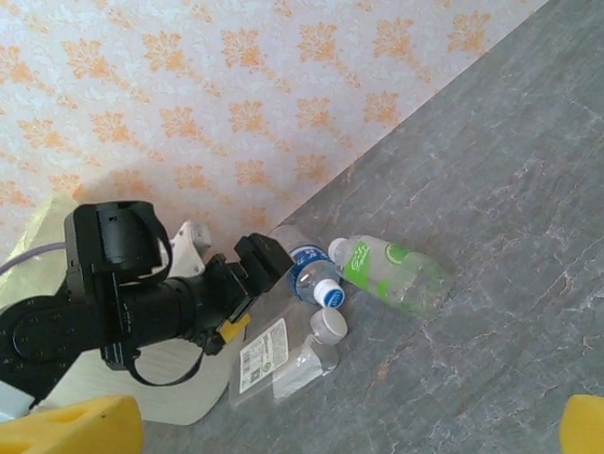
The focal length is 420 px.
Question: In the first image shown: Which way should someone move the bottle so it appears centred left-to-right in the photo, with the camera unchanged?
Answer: left

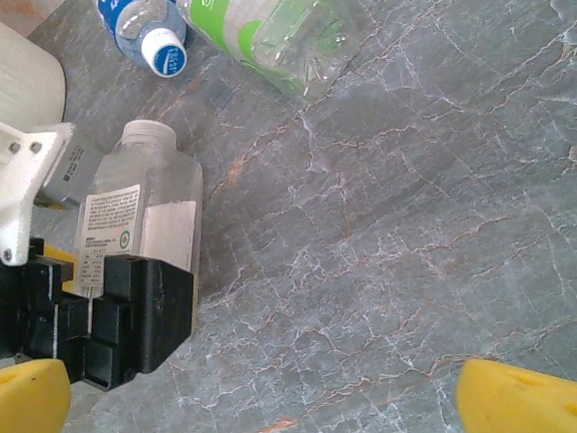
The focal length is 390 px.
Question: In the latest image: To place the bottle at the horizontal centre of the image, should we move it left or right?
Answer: right

